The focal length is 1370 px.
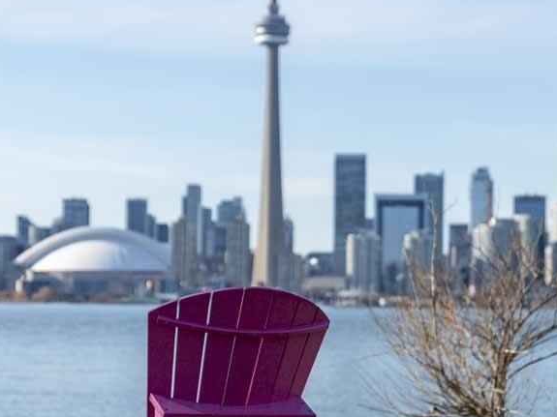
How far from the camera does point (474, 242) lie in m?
11.5

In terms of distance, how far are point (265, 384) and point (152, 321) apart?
51 centimetres

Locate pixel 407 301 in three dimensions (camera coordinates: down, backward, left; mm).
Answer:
(756, -11055, -1046)

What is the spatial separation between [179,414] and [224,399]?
0.22 meters

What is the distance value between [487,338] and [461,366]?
0.99 feet

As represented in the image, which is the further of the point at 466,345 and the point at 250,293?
the point at 466,345

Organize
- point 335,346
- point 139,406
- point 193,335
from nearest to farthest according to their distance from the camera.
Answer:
1. point 193,335
2. point 139,406
3. point 335,346

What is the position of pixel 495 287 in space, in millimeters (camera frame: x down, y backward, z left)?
(626, -10684, -1709)

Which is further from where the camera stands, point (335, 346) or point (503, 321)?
point (335, 346)

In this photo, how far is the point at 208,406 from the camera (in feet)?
16.8

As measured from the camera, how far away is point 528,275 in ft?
35.0

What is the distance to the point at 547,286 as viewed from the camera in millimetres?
10938

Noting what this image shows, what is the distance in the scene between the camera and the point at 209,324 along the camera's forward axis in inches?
202

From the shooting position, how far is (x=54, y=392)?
34.5 m

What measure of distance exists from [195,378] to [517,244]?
6.20m

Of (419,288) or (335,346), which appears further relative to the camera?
(335,346)

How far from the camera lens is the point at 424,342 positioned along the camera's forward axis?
10438mm

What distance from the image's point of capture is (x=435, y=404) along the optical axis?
10587mm

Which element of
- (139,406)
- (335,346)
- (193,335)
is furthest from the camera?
(335,346)

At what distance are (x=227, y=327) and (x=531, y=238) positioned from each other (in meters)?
6.76

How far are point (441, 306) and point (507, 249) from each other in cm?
100

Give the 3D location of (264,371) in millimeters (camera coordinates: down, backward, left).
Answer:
(620, -5197, 52)

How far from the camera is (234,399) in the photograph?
5.18 metres
